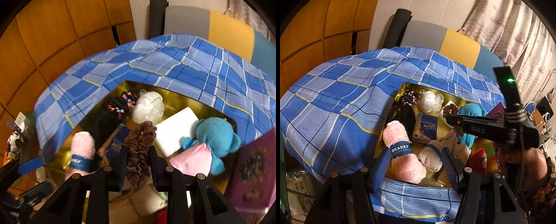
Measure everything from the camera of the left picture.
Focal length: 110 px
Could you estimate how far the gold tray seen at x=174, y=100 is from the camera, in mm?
216 mm.
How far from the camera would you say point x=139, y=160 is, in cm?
10.9 cm.
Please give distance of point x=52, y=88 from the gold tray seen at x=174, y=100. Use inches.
25.2 in.
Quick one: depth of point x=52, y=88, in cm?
45.7 cm.
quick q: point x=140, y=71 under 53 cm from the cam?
Yes.
